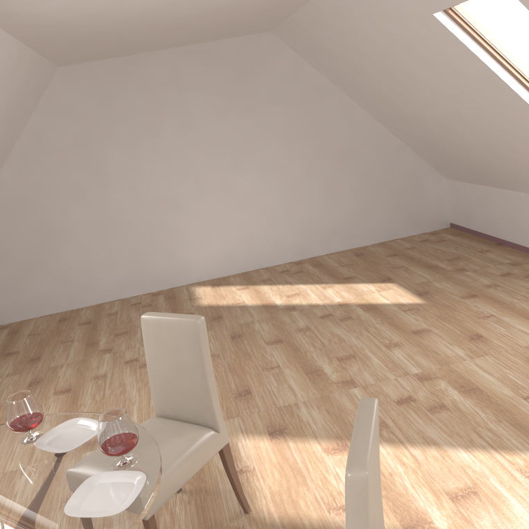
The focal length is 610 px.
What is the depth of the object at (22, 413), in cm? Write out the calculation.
Opposite edges: (24, 390), (24, 443)
Real size ≈ 20.5 cm
Size in pixels = 443 − 390 = 53 px
Depth = focal length × real size / size in pixels = 610 × 20.5 / 53 = 235.9 cm
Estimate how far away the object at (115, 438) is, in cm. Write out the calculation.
Opposite edges: (117, 407), (117, 469)
Real size ≈ 20.8 cm
Size in pixels = 469 − 407 = 62 px
Depth = focal length × real size / size in pixels = 610 × 20.8 / 62 = 204.6 cm
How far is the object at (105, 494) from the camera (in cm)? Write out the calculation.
Opposite edges: (64, 512), (146, 476)
Real size ≈ 27.5 cm
Size in pixels = √((146 − 64)² + (512 − 476)²) = 90 px
Depth = focal length × real size / size in pixels = 610 × 27.5 / 90 = 186.4 cm
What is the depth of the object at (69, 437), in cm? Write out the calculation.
Opposite edges: (41, 449), (96, 420)
Real size ≈ 23.7 cm
Size in pixels = √((96 − 41)² + (449 − 420)²) = 62 px
Depth = focal length × real size / size in pixels = 610 × 23.7 / 62 = 233.2 cm
